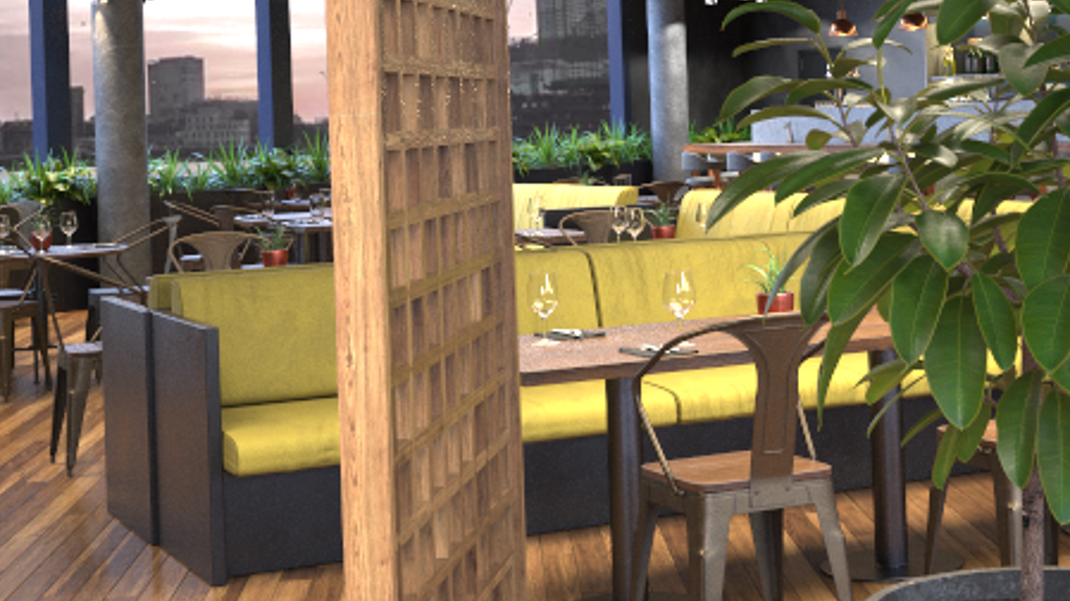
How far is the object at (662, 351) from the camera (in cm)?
576.4
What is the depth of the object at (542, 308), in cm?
609.0
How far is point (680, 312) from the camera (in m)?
5.881
